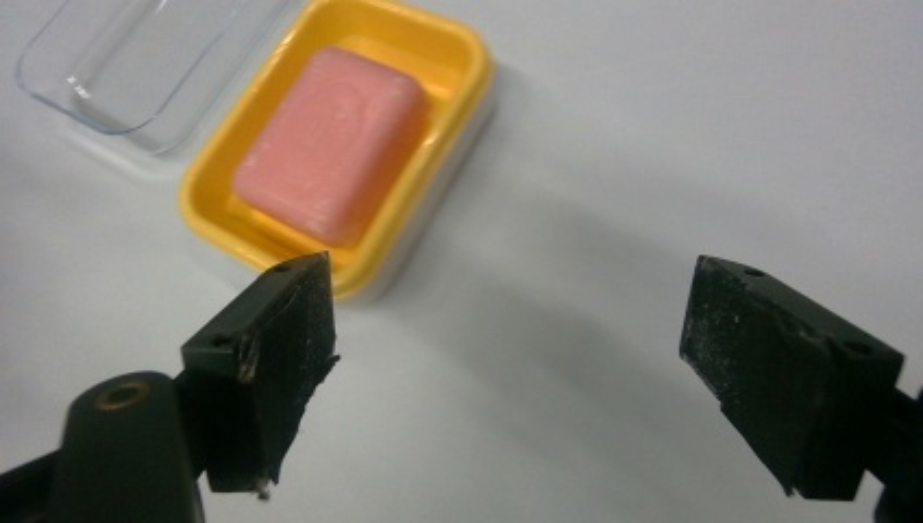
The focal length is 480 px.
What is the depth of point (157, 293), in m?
0.223
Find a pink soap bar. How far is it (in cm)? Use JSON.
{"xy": [321, 164], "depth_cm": 18.2}
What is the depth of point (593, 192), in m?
0.209
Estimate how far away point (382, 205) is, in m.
0.188
